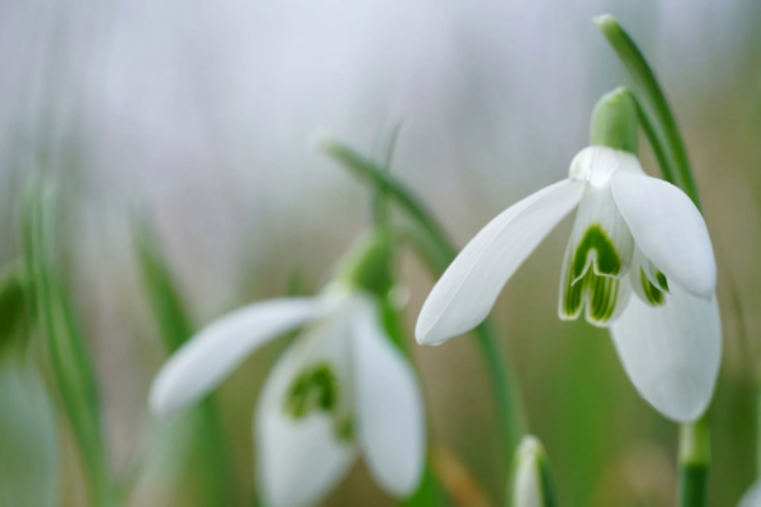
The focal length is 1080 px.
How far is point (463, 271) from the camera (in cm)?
8.4
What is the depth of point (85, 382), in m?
0.117
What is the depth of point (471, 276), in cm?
8.5
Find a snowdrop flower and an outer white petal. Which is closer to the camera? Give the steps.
Snowdrop flower: pixel (608, 267), depth ≈ 9.0 cm
Outer white petal: pixel (387, 407), depth ≈ 12.0 cm
Comparison: 9.0 < 12.0
Closer: snowdrop flower
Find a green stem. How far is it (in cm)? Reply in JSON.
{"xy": [687, 183], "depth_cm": 8.8}
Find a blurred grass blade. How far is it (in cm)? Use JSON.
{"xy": [66, 340], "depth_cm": 12.2}
